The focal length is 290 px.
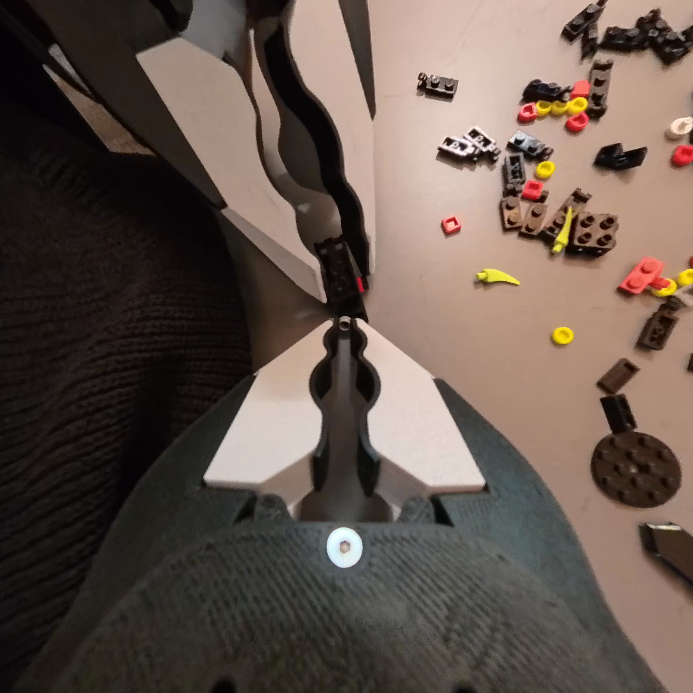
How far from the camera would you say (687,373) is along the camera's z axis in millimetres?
130

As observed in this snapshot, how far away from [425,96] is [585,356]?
0.540ft

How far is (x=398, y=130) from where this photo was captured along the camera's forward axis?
6.56 inches

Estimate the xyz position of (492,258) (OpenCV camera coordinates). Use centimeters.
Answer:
(7.5, -4.5, 15.0)

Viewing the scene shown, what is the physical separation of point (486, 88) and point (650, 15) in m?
0.078

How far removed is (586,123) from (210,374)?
0.730 ft

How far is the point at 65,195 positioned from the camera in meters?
0.124

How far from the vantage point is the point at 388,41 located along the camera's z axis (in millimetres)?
173

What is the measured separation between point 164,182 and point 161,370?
0.337 ft

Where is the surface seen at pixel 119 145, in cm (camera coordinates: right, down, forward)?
(-15.7, -13.9, 20.1)

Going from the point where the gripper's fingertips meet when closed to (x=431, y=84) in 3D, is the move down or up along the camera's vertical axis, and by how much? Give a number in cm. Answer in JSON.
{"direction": "up", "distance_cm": 13.1}

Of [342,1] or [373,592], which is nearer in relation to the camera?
[373,592]

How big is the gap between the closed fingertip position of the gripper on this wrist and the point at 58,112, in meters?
0.210

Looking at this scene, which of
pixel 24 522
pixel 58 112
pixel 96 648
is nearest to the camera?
pixel 96 648

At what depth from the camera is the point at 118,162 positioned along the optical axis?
0.144 m

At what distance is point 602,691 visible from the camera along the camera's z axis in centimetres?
3.7

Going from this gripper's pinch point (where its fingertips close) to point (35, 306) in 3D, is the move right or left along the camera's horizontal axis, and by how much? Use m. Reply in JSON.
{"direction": "left", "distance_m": 0.113}

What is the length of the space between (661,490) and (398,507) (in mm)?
133

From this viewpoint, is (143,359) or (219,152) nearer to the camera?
(219,152)

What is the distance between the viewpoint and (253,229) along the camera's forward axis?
110 millimetres

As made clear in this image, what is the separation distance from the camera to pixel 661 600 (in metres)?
0.123

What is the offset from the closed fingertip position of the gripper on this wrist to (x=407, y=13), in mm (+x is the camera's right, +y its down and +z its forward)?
(36, -183, 20)

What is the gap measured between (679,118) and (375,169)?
14.4 cm

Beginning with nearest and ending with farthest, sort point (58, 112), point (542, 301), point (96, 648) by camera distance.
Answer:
point (96, 648)
point (542, 301)
point (58, 112)

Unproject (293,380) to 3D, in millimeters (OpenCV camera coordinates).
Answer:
(-17, 11, 93)

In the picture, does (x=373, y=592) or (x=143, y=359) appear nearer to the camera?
(x=373, y=592)

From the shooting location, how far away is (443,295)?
0.502 feet
